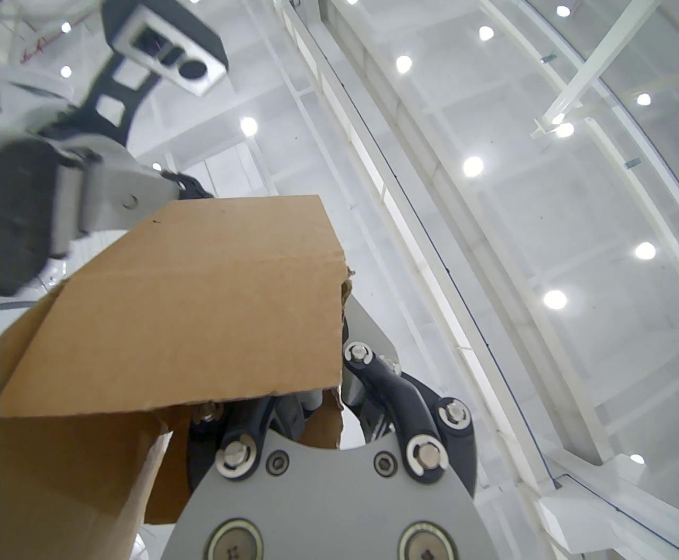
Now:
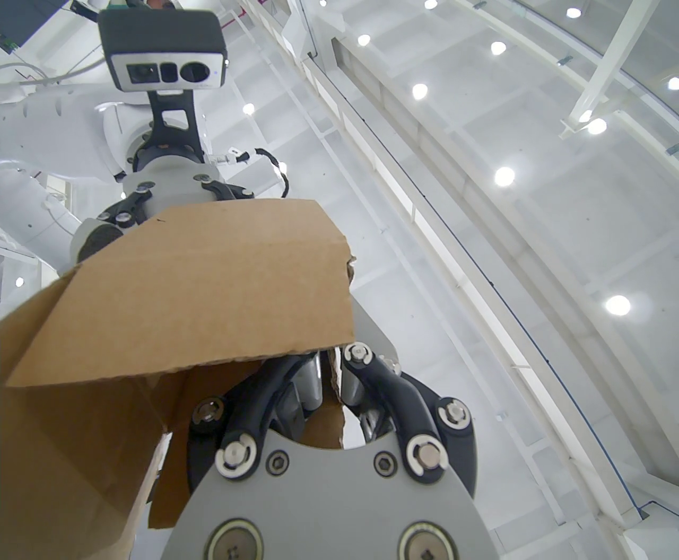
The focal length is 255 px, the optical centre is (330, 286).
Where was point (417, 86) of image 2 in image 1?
[401, 58]
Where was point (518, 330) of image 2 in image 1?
[465, 315]
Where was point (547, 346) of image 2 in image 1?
[489, 331]
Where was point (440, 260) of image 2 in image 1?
[403, 242]
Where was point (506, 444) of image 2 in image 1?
hidden
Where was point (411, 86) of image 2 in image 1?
[396, 57]
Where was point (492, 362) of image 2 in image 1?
[439, 343]
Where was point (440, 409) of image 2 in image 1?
on the gripper
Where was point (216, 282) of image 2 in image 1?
moved
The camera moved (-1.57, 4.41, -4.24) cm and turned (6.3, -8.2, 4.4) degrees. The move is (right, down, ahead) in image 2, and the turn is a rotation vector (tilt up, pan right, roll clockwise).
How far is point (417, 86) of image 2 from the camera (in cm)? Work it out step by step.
Match in image 1: (401, 58)
Lens distortion: too large to triangulate
Depth by eye ≈ 401.5 cm
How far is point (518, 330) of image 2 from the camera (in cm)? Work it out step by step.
Match in image 1: (465, 315)
Lens distortion: small
Without the rotation = (465, 315) rotated by (-6.3, 8.2, -4.4) degrees = (522, 335)
Shift in y = 335 - 330 = 5 px, too small to triangulate
Depth by eye ≈ 289.7 cm
